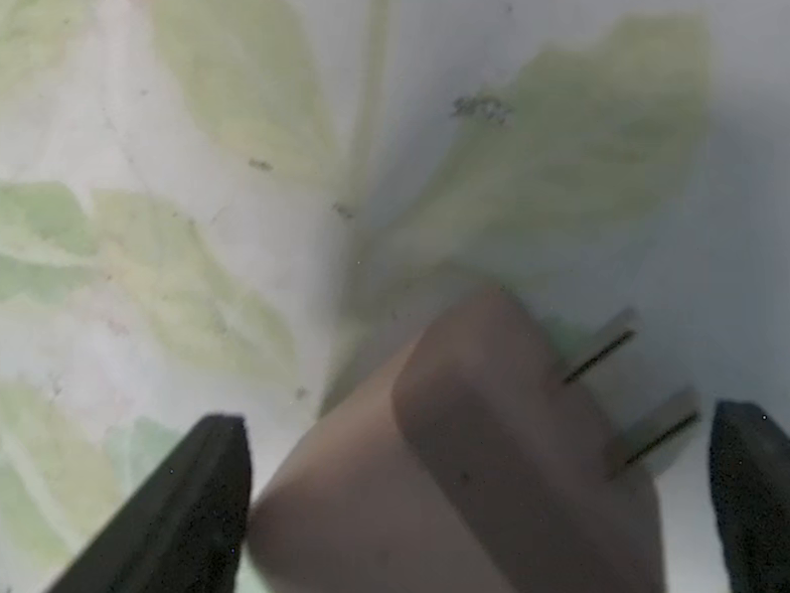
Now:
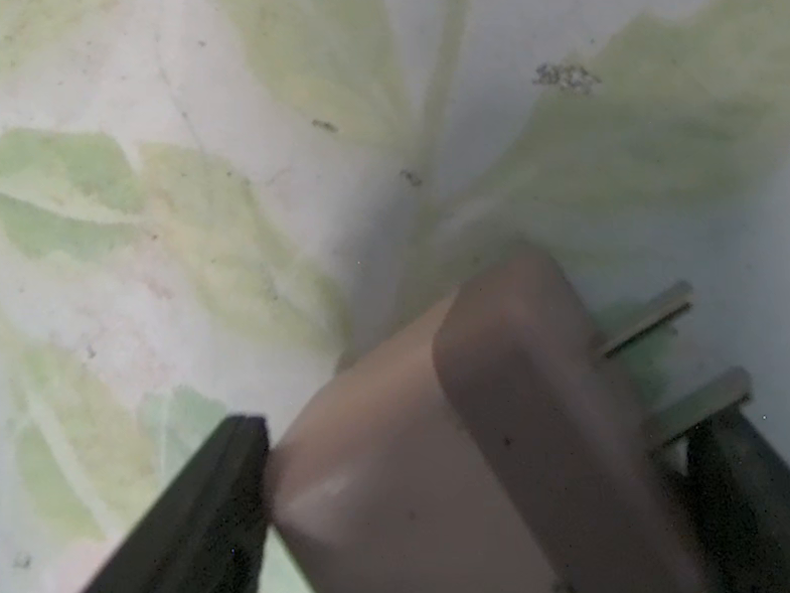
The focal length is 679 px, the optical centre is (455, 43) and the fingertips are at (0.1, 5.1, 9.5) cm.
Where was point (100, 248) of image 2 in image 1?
[59, 290]
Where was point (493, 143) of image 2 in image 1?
[418, 175]
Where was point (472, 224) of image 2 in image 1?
[403, 252]
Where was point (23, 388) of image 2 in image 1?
out of view
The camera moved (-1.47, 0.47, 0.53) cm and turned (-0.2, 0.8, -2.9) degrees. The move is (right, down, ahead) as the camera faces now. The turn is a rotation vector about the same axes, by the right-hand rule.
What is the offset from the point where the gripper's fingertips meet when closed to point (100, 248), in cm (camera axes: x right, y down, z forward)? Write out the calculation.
Same point in image 1: (59, 290)
Lens distortion: small
Without the rotation = (59, 290) rotated by (0.2, -0.8, 2.9) degrees = (35, 269)
Shift in x = 35 − 100 = -65 px
Pixels from centre = 35 − 455 = -420 px
Depth = (focal length × move right − pixels from centre × move ahead) ÷ shift = (679 × (-1.47) − (-420) × 0.53) ÷ (-65) = (-998.13 − (-222.6)) ÷ (-65) = -775.53 ÷ (-65) = 11.9 cm
Right of the camera ≈ -6.3 cm
Down from the camera ≈ 3.3 cm
Offset = (right, down, depth) − fingertips = (-6.3, 3.3, 11.9) − (0.1, 5.1, 9.5) = (-6.4, -1.8, 2.4) cm
Between the fingers? no
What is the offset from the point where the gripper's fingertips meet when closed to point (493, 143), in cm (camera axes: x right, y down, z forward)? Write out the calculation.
Same point in image 1: (418, 175)
Lens distortion: small
Without the rotation = (418, 175) rotated by (0.2, -0.8, 2.9) degrees = (402, 170)
Shift in x = 402 − 493 = -91 px
Pixels from centre = 402 − 455 = -53 px
Depth = (focal length × move right − pixels from centre × move ahead) ÷ shift = (679 × (-1.47) − (-53) × 0.53) ÷ (-91) = (-998.13 − (-28.09)) ÷ (-91) = -970.04 ÷ (-91) = 10.7 cm
Right of the camera = (x − centre x) × depth ÷ focal length = (493 − 455) × 10.7 ÷ 679 = 0.6 cm
Down from the camera = (y − centre y) × depth ÷ focal length = (143 − 43) × 10.7 ÷ 679 = 1.6 cm
Offset = (right, down, depth) − fingertips = (0.6, 1.6, 10.7) − (0.1, 5.1, 9.5) = (0.5, -3.5, 1.2) cm
Between the fingers? no
